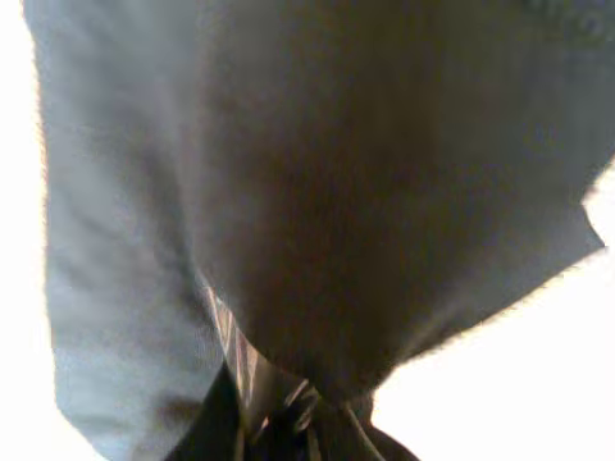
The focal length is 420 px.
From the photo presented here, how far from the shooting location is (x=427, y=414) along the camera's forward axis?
142 millimetres

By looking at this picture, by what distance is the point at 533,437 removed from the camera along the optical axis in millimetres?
135

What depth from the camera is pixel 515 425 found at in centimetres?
13.5

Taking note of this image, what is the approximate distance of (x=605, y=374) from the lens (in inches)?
4.75

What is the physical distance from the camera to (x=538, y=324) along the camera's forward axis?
116mm

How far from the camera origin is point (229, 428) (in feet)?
0.201

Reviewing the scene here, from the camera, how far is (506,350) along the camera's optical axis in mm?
122

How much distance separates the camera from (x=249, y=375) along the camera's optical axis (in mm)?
81

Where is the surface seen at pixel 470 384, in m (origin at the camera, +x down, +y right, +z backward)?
(0.048, 0.050, -0.131)

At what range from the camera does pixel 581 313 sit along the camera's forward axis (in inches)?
4.39

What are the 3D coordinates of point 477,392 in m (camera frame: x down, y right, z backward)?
(0.050, 0.052, -0.132)

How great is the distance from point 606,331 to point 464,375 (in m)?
0.039

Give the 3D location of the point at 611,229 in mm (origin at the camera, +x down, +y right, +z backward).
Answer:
(0, 71, -101)
